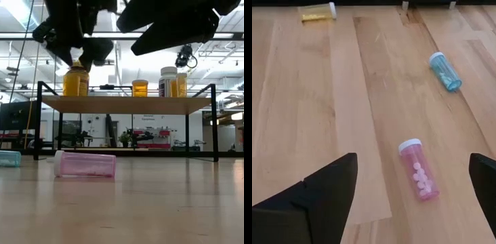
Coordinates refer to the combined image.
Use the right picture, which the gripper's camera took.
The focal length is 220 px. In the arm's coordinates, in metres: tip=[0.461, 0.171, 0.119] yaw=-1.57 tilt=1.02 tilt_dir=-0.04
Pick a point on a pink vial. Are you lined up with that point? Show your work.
Pink vial: pixel (419, 170)
Going straight down, the gripper lands at: (397, 223)
Offset right in the picture ≈ 0.023 m
Offset up in the picture ≈ 0.054 m
Picture right, in the arm's axes = (cos(yaw), sin(yaw)) = (cos(-1.57), sin(-1.57)) = (0.001, -1.000)
Picture up, in the arm's axes = (-sin(yaw), cos(yaw)) = (1.000, 0.001)
Move = offset right × picture right + offset up × picture up = 0.023 × (0.001, -1.000) + 0.054 × (1.000, 0.001) = (0.054, -0.023) m
Goal = tip + move = (0.461, 0.171) + (0.054, -0.023) = (0.515, 0.148) m
Distance to move = √(0.054² + (-0.023)²) = 0.059 m
Lined up (within 0.02 m)? 0.059 ≥ 0.02, so no
